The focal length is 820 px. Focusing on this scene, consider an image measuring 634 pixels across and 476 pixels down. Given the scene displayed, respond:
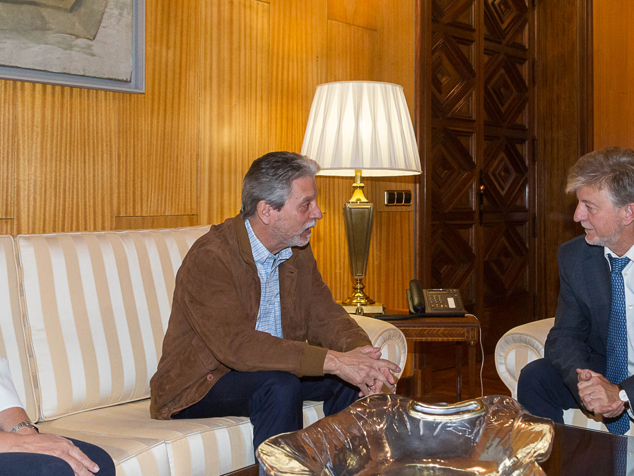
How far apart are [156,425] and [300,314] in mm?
655

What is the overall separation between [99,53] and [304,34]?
1.14 m

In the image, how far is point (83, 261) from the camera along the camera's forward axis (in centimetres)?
259

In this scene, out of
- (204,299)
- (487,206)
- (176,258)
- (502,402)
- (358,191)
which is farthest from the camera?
(487,206)

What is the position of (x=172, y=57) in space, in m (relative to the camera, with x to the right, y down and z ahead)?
(-0.56, -0.70, 3.14)

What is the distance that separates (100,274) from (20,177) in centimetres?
43

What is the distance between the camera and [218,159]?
3.33 metres

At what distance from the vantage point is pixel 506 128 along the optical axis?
18.7 feet

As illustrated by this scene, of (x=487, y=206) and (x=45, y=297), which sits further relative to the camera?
(x=487, y=206)

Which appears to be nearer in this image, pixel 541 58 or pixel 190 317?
pixel 190 317

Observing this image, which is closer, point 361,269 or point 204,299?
point 204,299

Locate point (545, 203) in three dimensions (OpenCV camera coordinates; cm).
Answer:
(167, -25, 598)

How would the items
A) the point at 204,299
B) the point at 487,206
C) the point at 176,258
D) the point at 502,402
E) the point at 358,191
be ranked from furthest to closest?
the point at 487,206, the point at 358,191, the point at 176,258, the point at 204,299, the point at 502,402

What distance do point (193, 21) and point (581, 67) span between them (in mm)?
3519

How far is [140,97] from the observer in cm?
303

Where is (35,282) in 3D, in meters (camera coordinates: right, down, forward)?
(-0.84, 0.13, 2.47)

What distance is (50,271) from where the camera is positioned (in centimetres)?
251

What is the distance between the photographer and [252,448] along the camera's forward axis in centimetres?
236

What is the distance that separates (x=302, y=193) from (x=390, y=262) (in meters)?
1.76

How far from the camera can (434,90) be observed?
4.92 m

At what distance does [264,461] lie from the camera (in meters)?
1.51

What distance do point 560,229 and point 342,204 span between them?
2.54 m

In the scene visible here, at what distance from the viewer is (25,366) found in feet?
7.85
